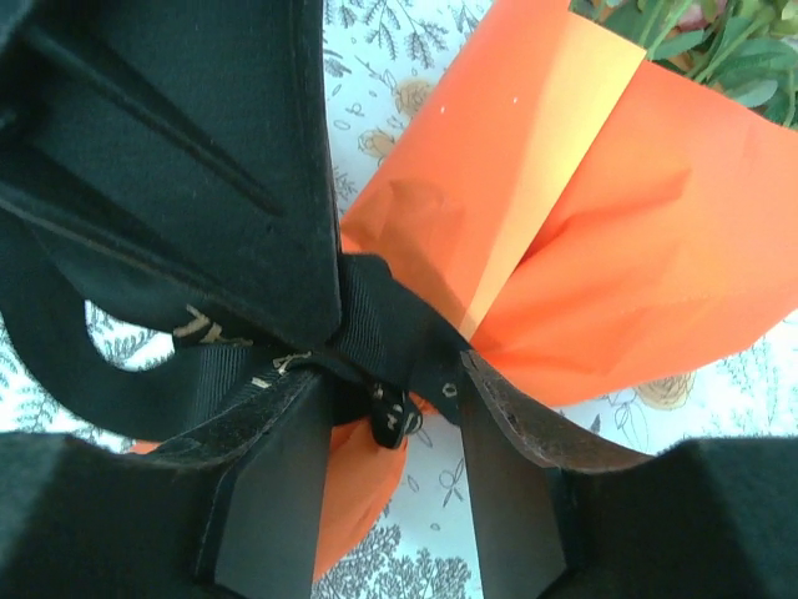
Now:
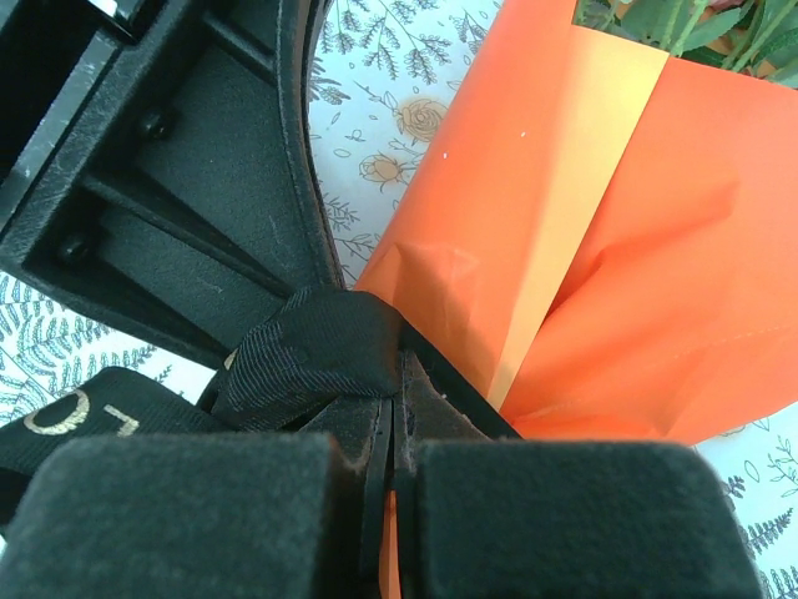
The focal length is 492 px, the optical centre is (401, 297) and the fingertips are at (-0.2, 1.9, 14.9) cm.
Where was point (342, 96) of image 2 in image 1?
[343, 69]
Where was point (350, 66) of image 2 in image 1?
[352, 41]
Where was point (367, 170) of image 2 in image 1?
[365, 144]
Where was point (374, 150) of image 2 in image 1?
[373, 126]
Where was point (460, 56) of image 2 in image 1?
[457, 45]
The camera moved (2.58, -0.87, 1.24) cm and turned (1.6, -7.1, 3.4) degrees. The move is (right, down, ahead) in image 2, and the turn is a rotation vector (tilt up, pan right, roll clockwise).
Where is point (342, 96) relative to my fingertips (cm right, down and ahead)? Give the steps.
In image 1: (343, 69)
Lens distortion: small
Corrected for the turn = (343, 69) rotated by (-1.6, 7.1, -3.4) degrees = (392, 89)
Shift in x = 392 − 342 = 50 px
Pixels from centre = 392 − 401 = -9 px
Depth = (focal length × move right − pixels from centre × move ahead) ÷ shift = (492 × 2.58 − (-9) × 1.24) ÷ 50 = (1269.36 − (-11.16)) ÷ 50 = 1280.52 ÷ 50 = 25.6 cm
Right of the camera = (x − centre x) × depth ÷ focal length = (342 − 401) × 25.6 ÷ 492 = -3.1 cm
Down from the camera = (y − centre y) × depth ÷ focal length = (96 − 297) × 25.6 ÷ 492 = -10.5 cm
From the fingertips = (right, down, depth) − fingertips = (-3.1, -10.5, 25.6) − (-0.2, 1.9, 14.9) = (-2.9, -12.4, 10.7) cm
Between the fingers? no
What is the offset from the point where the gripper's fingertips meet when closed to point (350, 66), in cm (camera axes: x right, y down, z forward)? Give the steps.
In image 1: (352, 41)
Lens distortion: small
Corrected for the turn = (352, 41) rotated by (-1.6, 7.1, -3.4) degrees = (399, 61)
Shift in x = 399 − 350 = 49 px
Pixels from centre = 399 − 401 = -2 px
Depth = (focal length × move right − pixels from centre × move ahead) ÷ shift = (492 × 2.58 − (-2) × 1.24) ÷ 49 = (1269.36 − (-2.48)) ÷ 49 = 1271.84 ÷ 49 = 26.0 cm
Right of the camera = (x − centre x) × depth ÷ focal length = (350 − 401) × 26.0 ÷ 492 = -2.7 cm
Down from the camera = (y − centre y) × depth ÷ focal length = (66 − 297) × 26.0 ÷ 492 = -12.2 cm
From the fingertips = (right, down, depth) − fingertips = (-2.7, -12.2, 26.0) − (-0.2, 1.9, 14.9) = (-2.5, -14.1, 11.1) cm
Between the fingers? no
